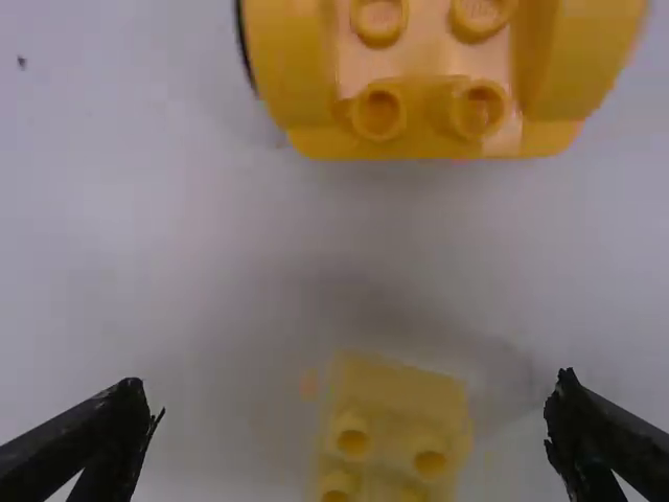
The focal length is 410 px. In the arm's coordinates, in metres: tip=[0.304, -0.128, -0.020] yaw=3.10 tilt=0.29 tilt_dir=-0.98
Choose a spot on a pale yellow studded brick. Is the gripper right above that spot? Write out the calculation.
Pale yellow studded brick: pixel (397, 433)
Going straight down, the gripper lands at: (345, 403)
Gap right in the picture ~ 0.012 m
Gap up in the picture ~ -0.003 m
Picture right, in the arm's axes = (cos(yaw), sin(yaw)) = (cos(3.10), sin(3.10)) = (-0.999, 0.042)
Picture up, in the arm's axes = (-sin(yaw), cos(yaw)) = (-0.042, -0.999)
Move = gap right * picture right + gap up * picture up = 0.012 * (-0.999, 0.042) + (-0.003) * (-0.042, -0.999) = (-0.012, 0.004) m
New position = tip + move = (0.304, -0.128) + (-0.012, 0.004) = (0.292, -0.124) m
Distance to move = sqrt((-0.012)**2 + 0.004**2) = 0.013 m
Lined up (within 0.02 m)? 0.013 < 0.02, so yes
